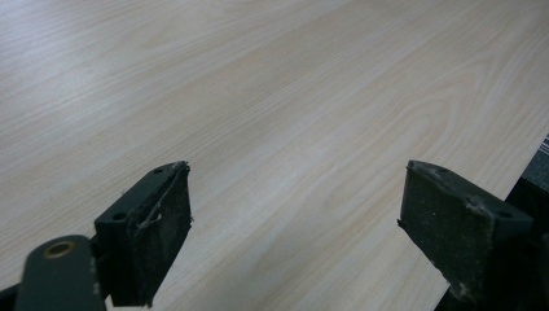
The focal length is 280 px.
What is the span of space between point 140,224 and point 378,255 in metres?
0.12

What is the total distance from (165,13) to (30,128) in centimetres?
13.6

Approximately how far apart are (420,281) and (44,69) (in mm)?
261

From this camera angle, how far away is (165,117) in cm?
17.6

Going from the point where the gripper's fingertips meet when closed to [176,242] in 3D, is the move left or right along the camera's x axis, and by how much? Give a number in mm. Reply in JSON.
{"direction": "left", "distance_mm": 40}

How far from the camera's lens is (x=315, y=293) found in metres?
0.13

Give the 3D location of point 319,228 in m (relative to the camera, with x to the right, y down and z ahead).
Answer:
(0.023, 0.038, 0.145)

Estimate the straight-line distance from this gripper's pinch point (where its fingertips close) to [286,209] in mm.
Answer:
42

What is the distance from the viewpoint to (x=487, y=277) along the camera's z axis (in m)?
0.06

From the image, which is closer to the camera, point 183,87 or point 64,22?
point 183,87

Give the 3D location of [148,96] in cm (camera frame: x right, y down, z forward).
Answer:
(-8.3, -3.9, 18.3)

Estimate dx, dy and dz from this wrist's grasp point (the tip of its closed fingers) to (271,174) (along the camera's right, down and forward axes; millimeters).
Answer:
(-12, 3, 47)

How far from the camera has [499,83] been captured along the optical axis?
0.23m

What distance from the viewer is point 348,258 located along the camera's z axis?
0.14 m

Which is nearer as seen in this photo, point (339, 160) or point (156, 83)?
point (339, 160)

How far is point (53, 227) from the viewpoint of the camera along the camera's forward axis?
0.13 metres

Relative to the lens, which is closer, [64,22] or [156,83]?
[156,83]

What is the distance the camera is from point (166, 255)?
8.0 centimetres

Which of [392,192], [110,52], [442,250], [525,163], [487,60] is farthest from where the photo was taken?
[487,60]

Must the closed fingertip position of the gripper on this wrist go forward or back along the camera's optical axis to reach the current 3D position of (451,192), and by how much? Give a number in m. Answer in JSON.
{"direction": "back", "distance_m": 0.041}

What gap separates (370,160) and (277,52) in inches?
4.39

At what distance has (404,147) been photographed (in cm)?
18.0

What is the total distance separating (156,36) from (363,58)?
0.539 ft

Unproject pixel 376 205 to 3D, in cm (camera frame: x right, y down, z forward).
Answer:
(5.6, 2.8, 15.6)

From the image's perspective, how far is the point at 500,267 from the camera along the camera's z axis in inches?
2.42

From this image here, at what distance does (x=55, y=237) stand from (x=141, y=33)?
0.16m

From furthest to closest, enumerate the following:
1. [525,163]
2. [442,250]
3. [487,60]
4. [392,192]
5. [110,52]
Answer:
[487,60]
[110,52]
[525,163]
[392,192]
[442,250]
